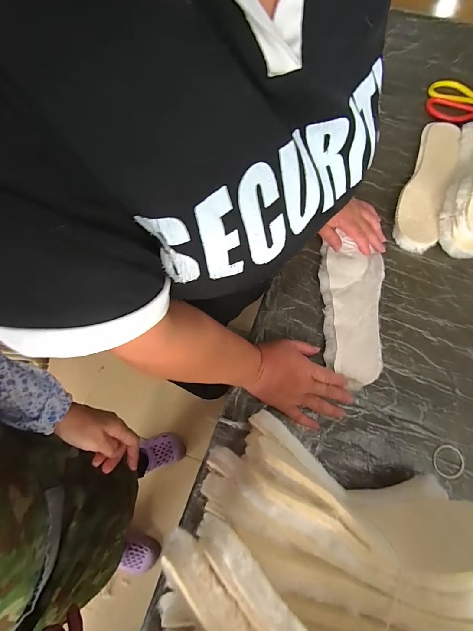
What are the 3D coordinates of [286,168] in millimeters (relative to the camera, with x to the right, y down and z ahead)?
(33, -98, 212)

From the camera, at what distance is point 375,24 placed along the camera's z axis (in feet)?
0.74

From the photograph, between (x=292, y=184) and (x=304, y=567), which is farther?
(x=304, y=567)

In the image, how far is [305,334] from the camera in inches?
19.83

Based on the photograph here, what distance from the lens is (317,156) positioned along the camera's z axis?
0.791 feet

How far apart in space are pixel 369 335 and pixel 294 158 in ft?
1.12

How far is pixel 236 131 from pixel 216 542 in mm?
274

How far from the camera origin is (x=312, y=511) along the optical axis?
266 millimetres

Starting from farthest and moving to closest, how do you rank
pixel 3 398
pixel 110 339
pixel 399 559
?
pixel 3 398 → pixel 399 559 → pixel 110 339

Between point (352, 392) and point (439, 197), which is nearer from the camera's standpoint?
point (352, 392)

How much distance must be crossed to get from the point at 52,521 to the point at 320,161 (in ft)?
1.57

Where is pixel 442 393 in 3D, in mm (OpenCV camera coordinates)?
(304, 113, 479)

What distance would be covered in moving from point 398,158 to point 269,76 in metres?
0.55

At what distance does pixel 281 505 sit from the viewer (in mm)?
261

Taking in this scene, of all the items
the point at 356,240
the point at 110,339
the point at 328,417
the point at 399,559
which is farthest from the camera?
the point at 356,240

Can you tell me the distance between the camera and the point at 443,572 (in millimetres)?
262

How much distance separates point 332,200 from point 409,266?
0.35 m

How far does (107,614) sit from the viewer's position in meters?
0.98

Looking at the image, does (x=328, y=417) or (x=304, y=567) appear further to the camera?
(x=328, y=417)

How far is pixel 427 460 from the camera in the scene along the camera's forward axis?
451 mm

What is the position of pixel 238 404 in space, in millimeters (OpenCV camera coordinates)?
(3, 127, 467)

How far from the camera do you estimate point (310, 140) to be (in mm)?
229

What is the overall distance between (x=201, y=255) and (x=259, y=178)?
60 millimetres
